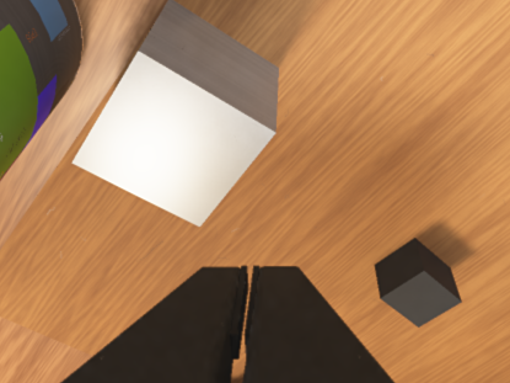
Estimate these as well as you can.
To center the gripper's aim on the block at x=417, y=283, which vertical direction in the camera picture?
down
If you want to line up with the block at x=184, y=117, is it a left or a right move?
left
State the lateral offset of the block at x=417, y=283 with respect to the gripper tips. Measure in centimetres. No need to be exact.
right 6
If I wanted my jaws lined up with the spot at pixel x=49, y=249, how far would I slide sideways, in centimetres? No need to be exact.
left 10
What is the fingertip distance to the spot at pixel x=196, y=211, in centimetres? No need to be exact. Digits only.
7
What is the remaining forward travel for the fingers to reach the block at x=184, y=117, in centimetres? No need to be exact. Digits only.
6
